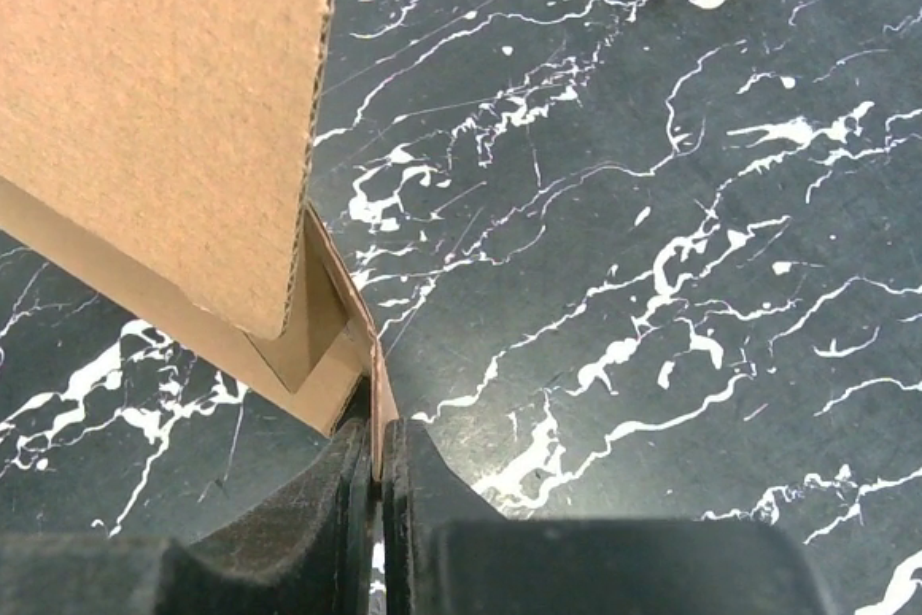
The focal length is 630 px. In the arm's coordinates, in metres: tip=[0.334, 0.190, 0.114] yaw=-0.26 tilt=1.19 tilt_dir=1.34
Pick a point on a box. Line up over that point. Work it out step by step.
Box: at (170, 212)
Going straight down, the gripper lands at: (408, 482)
Offset right in the picture: about -0.029 m
Offset up in the picture: about 0.026 m
Picture right, in the arm's axes = (cos(yaw), sin(yaw)) = (cos(-0.26), sin(-0.26)) = (0.966, -0.257)
Picture up, in the arm's axes = (-sin(yaw), cos(yaw)) = (0.257, 0.966)
Move = offset right * picture right + offset up * picture up = -0.029 * (0.966, -0.257) + 0.026 * (0.257, 0.966) = (-0.021, 0.033) m
New position = tip + move = (0.334, 0.190) + (-0.021, 0.033) = (0.313, 0.223) m
Distance to move = sqrt((-0.021)^2 + 0.033^2) = 0.039 m
Lined up before moving (within 0.02 m)? 0.039 >= 0.02, so no
